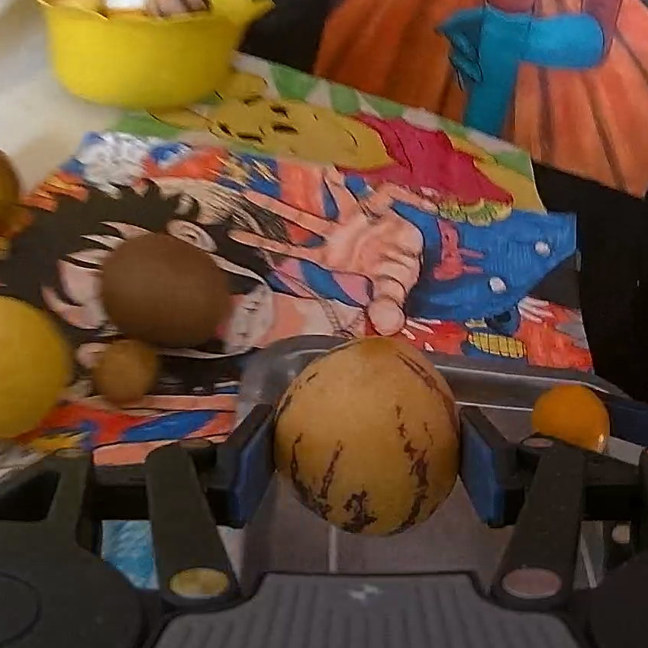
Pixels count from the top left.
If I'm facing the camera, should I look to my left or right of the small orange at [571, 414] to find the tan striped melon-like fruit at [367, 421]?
Right
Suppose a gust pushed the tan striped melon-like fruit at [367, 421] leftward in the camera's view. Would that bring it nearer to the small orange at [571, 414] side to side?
No
